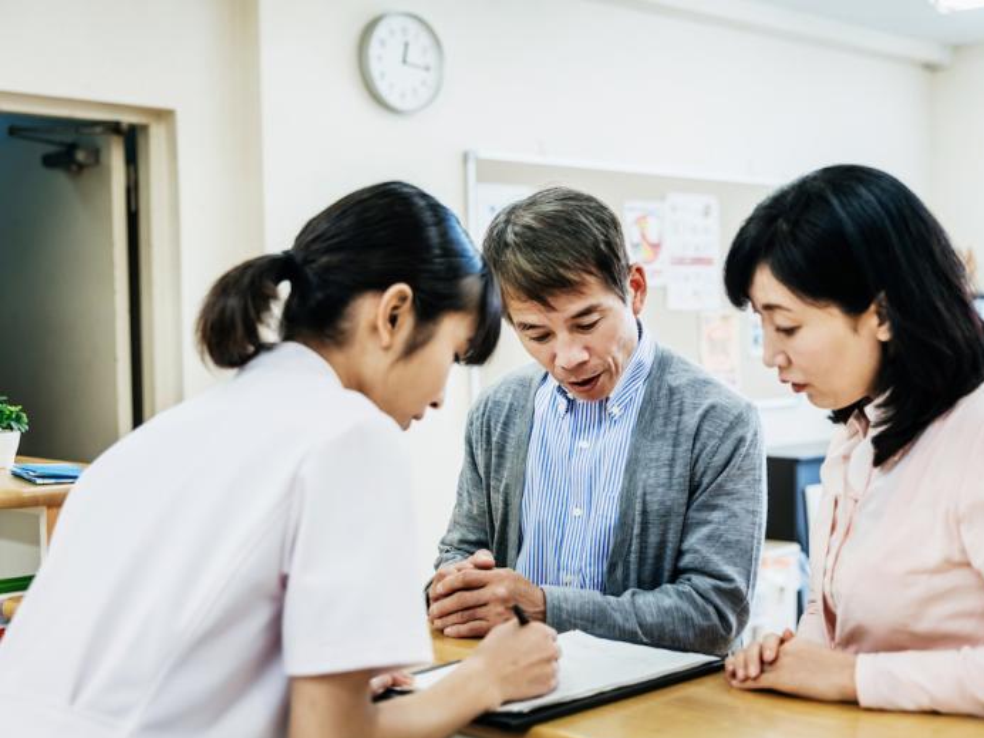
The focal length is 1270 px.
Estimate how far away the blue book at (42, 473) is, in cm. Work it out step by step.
Endpoints: (10, 472), (82, 472)
Real size: about 15.5 cm
Apparent size = 82 - 10 = 72 px
Depth = focal length * real size / apparent size = 1270 * 15.5 / 72 = 273.4 cm
